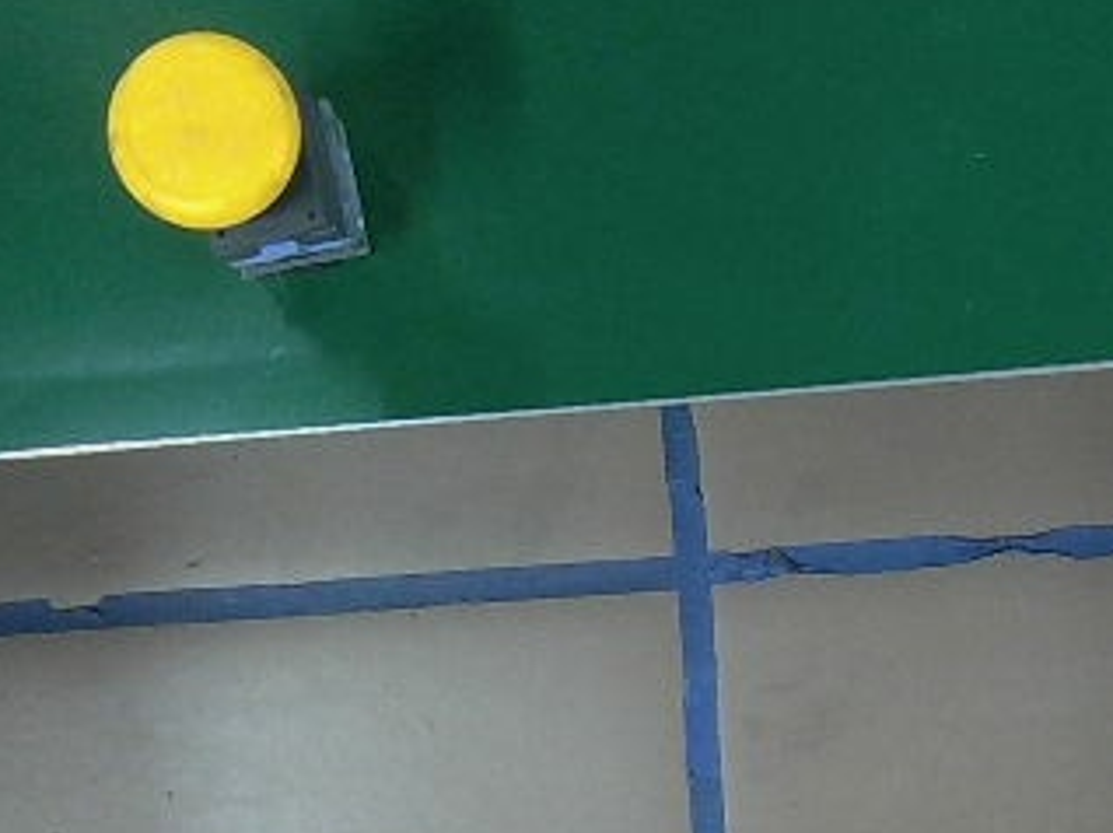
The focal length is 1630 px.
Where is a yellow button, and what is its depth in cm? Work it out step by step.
Position in the image: (204, 117)
Opposite edges: (204, 33), (204, 229)
Apparent span = 229 − 33 = 196 px
Real span ≈ 4.1 cm
Depth = focal length × real span / apparent span = 1630 × 4.1 / 196 = 34.1 cm
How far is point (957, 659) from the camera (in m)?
0.481
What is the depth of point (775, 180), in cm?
39.5
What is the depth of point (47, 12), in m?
0.396
